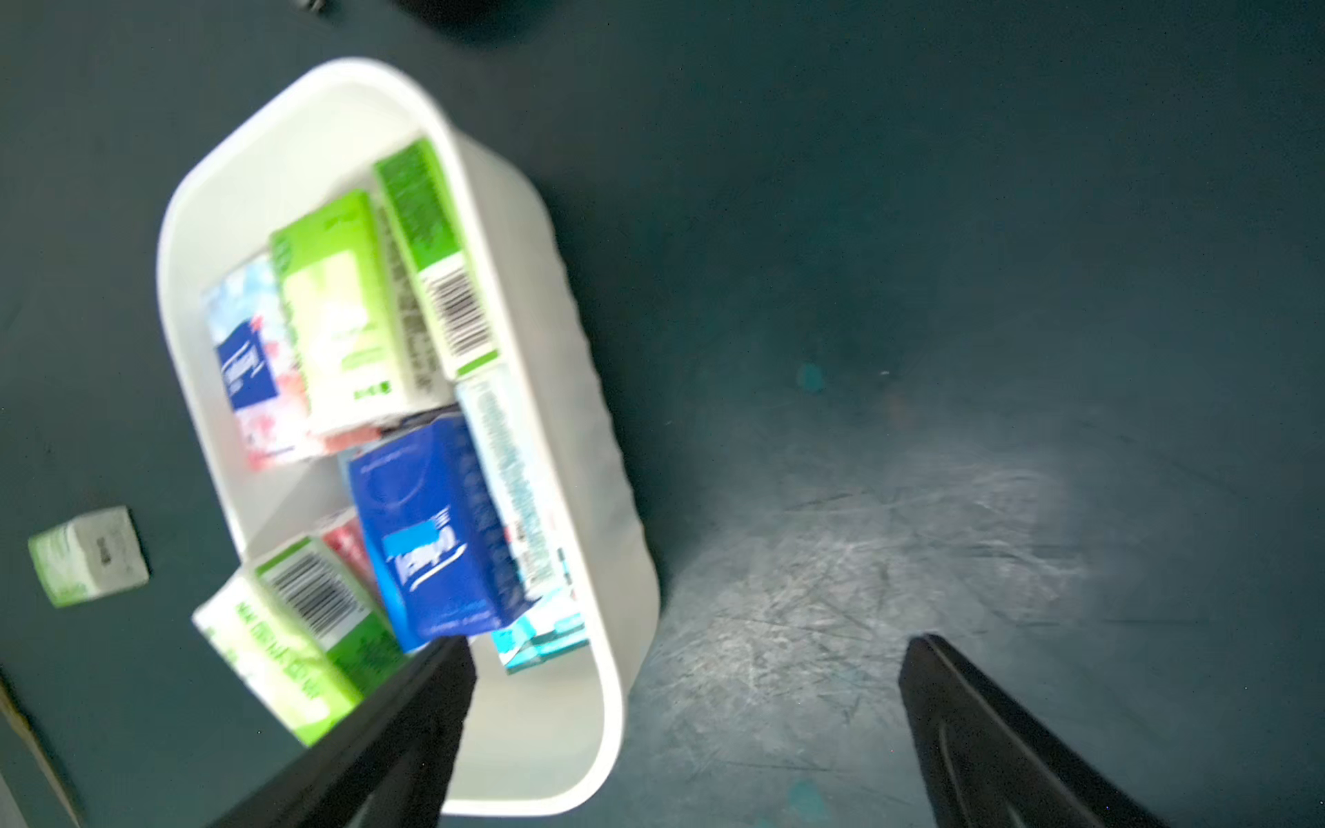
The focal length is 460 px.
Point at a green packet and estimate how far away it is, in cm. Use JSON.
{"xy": [416, 194], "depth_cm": 16.1}
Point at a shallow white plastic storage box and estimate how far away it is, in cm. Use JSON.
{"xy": [545, 722], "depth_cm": 18.2}
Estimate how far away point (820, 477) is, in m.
0.182
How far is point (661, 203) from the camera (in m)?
0.190
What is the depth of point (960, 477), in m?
0.167
